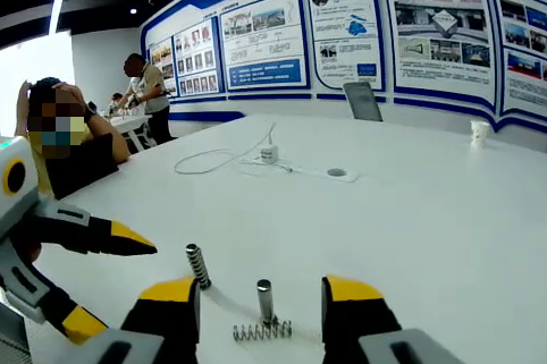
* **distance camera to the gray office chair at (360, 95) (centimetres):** 128.3
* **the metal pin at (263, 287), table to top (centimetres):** 5.7
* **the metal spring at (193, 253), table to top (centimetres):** 5.6
